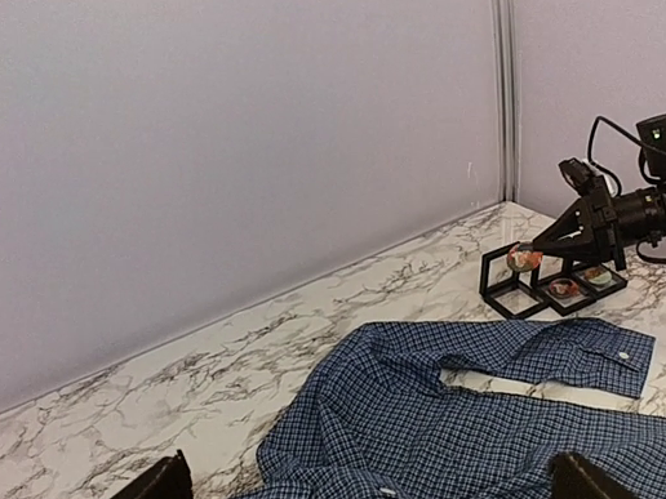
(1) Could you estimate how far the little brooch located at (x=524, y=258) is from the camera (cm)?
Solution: The depth is 45.3 centimetres.
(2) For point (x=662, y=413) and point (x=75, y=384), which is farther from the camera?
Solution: Point (x=75, y=384) is deeper.
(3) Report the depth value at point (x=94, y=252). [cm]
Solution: The depth is 55.7 centimetres.
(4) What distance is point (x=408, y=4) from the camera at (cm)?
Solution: Point (x=408, y=4) sits about 65.0 centimetres away.
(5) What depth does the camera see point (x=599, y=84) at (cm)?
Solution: Point (x=599, y=84) sits about 62.3 centimetres away.
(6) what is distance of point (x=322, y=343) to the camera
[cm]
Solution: The depth is 57.6 centimetres.
